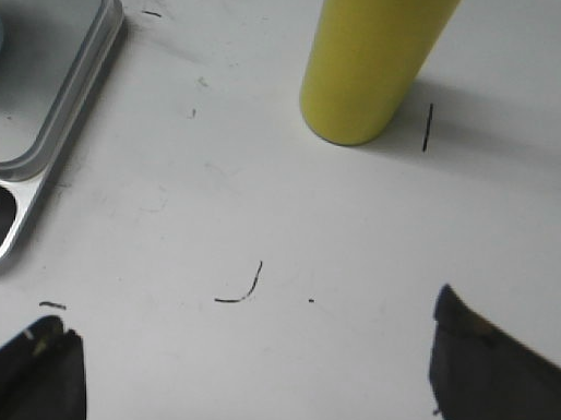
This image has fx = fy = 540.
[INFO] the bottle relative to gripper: 5.8 centimetres to the right, 6.8 centimetres up, 14.7 centimetres forward
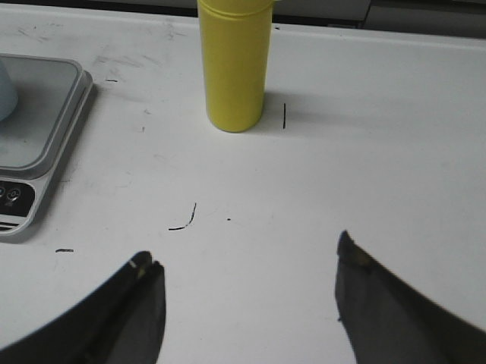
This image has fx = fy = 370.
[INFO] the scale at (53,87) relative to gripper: 19.8 centimetres to the left, 1.7 centimetres up, 29.5 centimetres forward
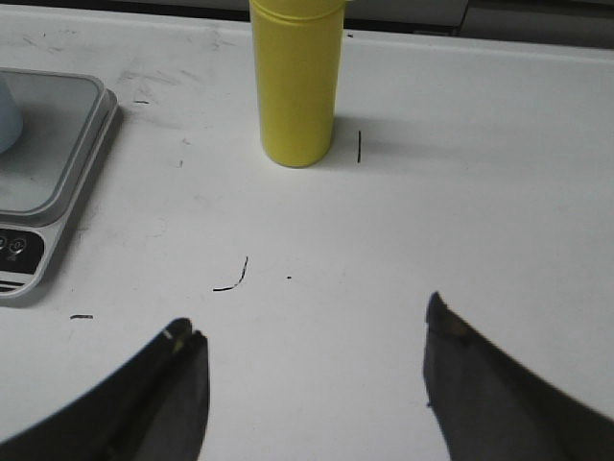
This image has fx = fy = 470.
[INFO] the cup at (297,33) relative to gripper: 0.8 centimetres to the left, 7.5 centimetres up, 21.0 centimetres forward
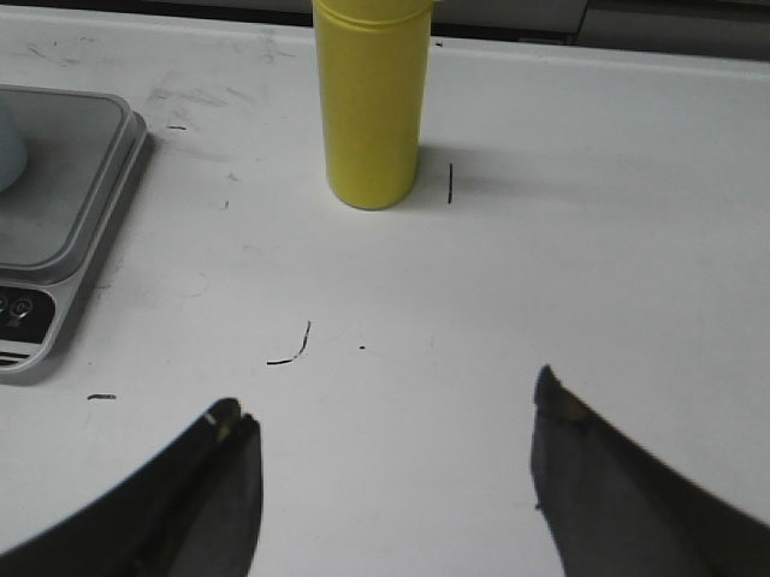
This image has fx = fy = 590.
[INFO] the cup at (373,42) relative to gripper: 0.8 centimetres to the left, 7.5 centimetres up, 20.9 centimetres forward
